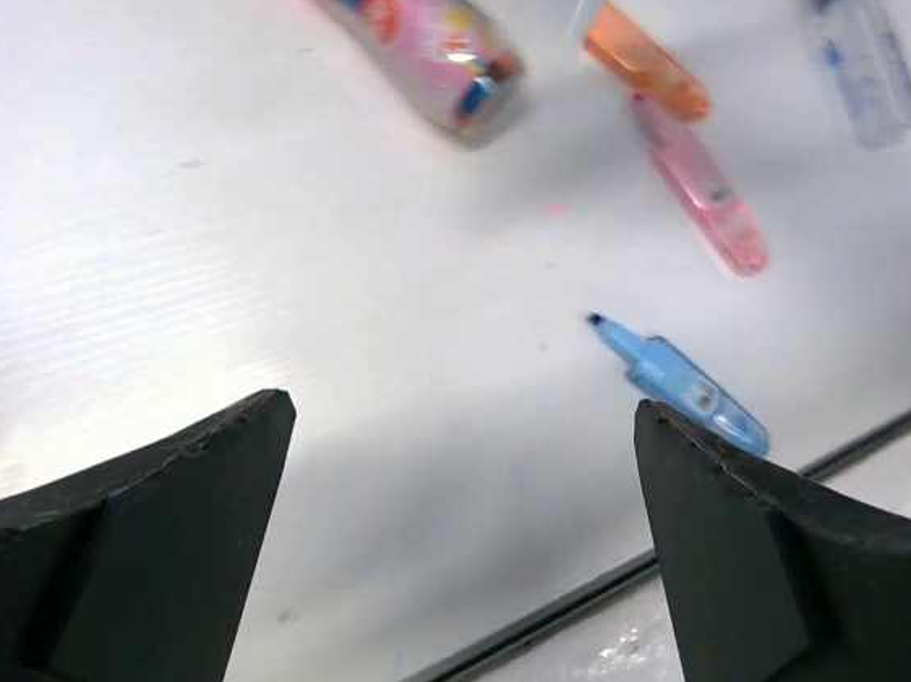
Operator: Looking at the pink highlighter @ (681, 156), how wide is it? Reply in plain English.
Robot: 26 millimetres, roughly.
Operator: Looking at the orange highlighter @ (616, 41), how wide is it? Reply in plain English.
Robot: 26 millimetres, roughly.
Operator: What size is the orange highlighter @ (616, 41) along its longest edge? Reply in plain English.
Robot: 76 millimetres or so.
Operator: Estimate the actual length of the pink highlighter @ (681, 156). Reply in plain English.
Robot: I'd say 115 millimetres.
